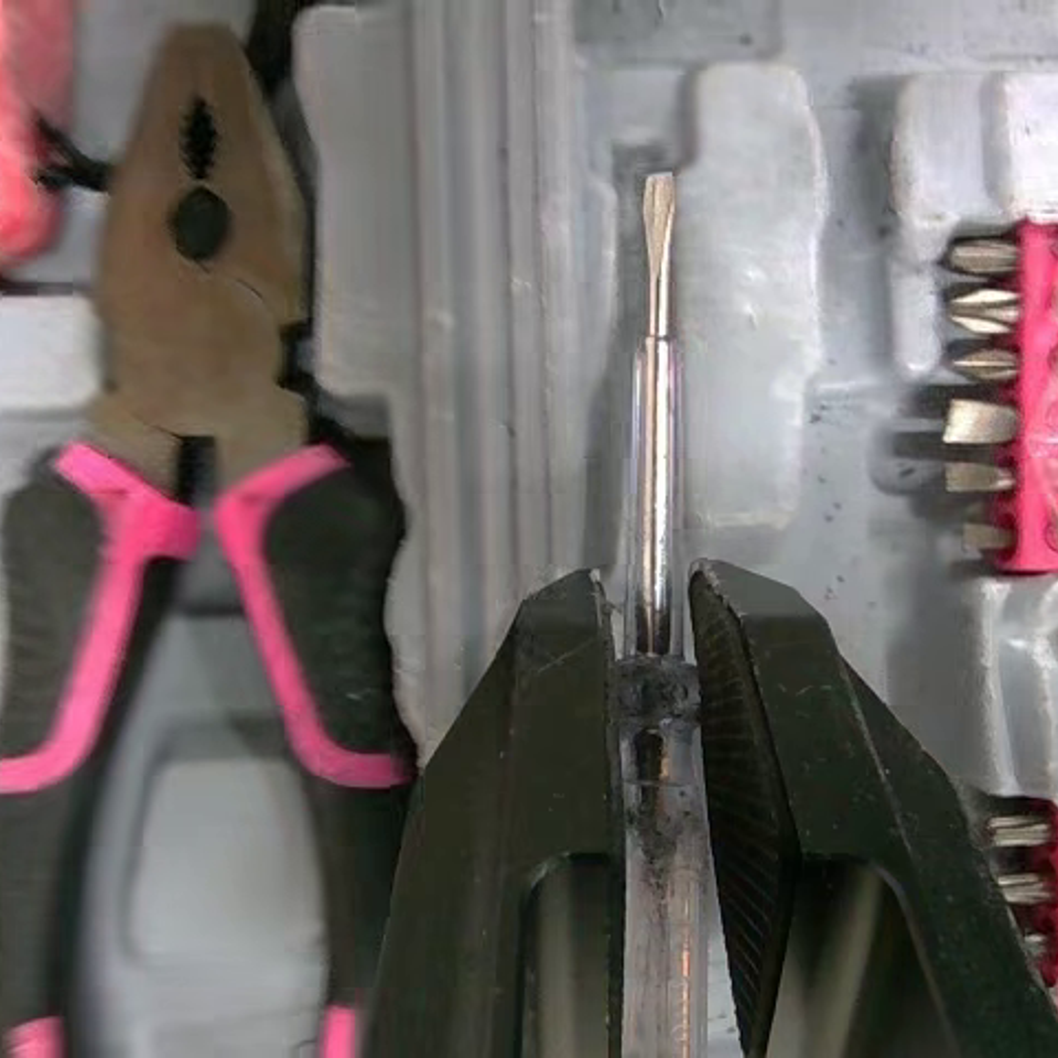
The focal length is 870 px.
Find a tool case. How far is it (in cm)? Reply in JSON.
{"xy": [474, 137], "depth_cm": 11.4}
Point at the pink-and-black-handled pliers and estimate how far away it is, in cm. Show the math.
Location: (201, 292)
Opposite edges: (2, 534), (388, 568)
Size in the image = √((388 - 2)² + (568 - 534)²) = 387 px
Actual size ≈ 4.8 cm
Distance from the camera = focal length × actual size / size in the image = 870 × 4.8 / 387 = 10.8 cm
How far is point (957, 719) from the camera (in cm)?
12.0
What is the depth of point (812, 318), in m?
0.115
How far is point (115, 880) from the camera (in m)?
0.112
